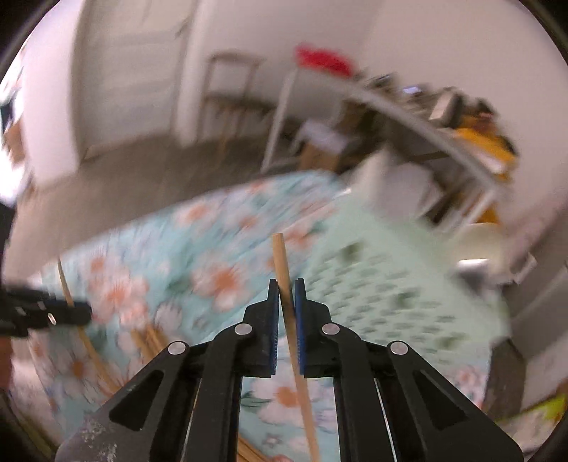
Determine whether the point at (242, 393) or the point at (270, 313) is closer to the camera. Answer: The point at (270, 313).
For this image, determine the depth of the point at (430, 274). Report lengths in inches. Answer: 5.2 in.
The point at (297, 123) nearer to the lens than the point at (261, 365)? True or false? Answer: False.
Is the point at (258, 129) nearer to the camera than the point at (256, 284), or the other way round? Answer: The point at (256, 284).
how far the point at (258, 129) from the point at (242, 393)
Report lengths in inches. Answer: 75.3 in.
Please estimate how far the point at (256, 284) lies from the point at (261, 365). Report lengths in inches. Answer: 6.8 in.
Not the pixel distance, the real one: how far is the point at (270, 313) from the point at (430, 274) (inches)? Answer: 4.6 in.
